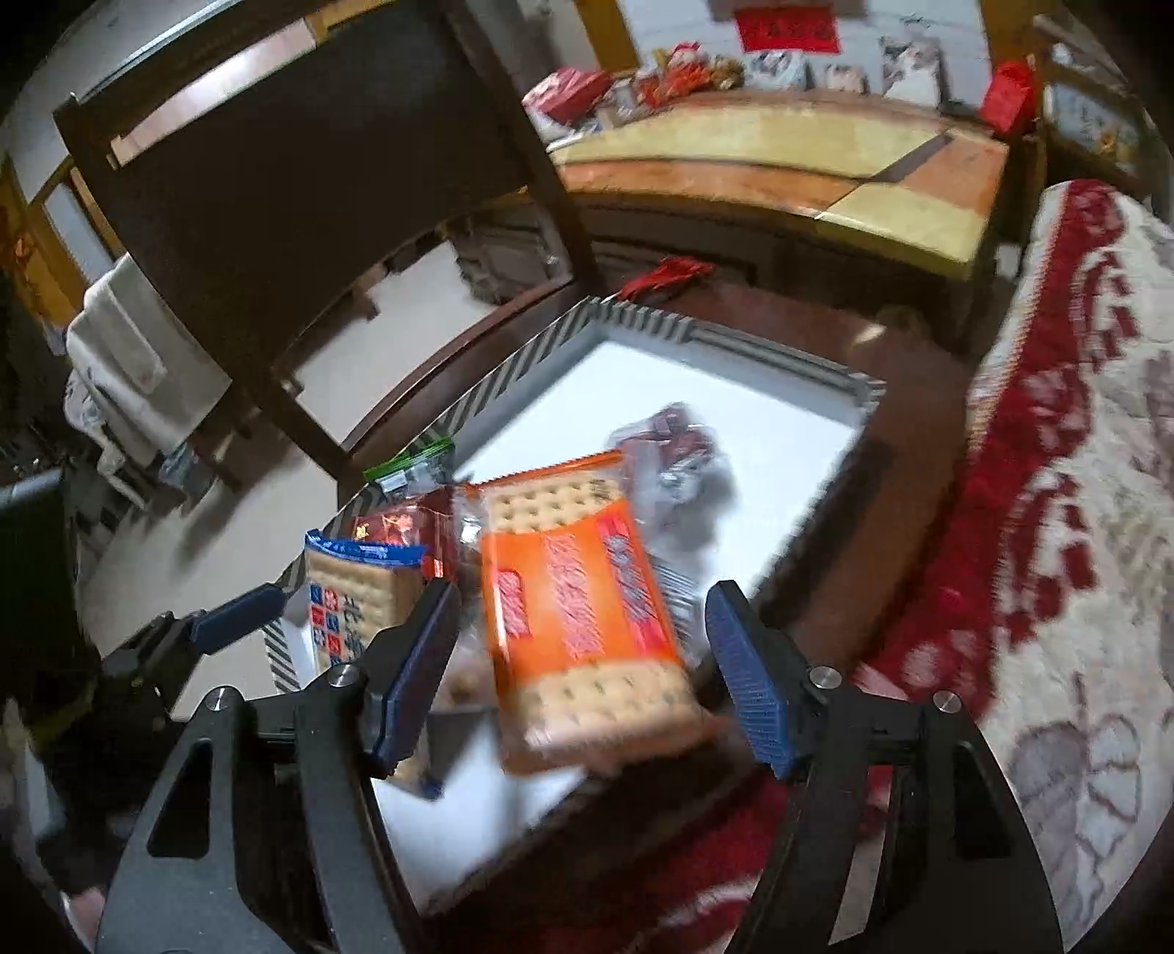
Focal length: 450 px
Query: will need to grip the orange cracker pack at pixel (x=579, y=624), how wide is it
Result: 5.8 cm.
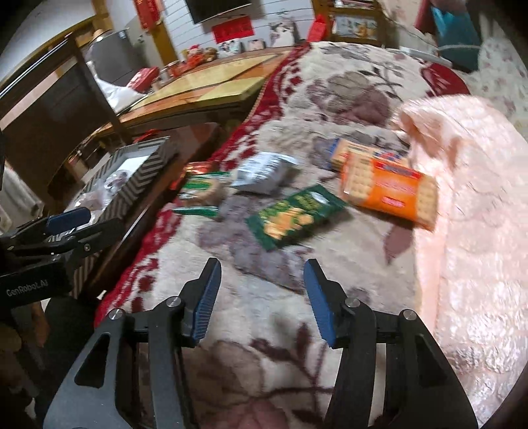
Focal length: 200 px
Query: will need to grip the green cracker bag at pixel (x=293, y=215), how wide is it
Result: 4.7 cm.
